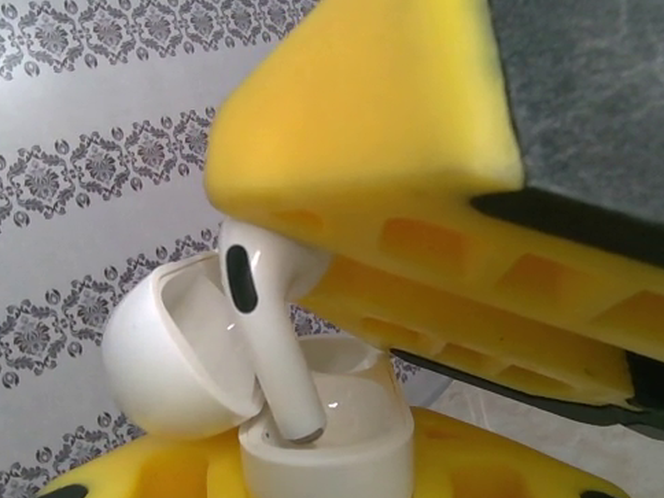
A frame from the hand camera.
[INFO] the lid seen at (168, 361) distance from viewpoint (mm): 63
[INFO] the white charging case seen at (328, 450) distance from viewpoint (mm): 60
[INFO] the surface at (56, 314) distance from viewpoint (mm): 518
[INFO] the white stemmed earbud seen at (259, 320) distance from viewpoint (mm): 61
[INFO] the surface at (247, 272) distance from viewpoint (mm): 61
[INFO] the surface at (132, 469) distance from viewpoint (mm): 67
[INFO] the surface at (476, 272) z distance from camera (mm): 52
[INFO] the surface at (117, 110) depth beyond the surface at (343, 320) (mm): 480
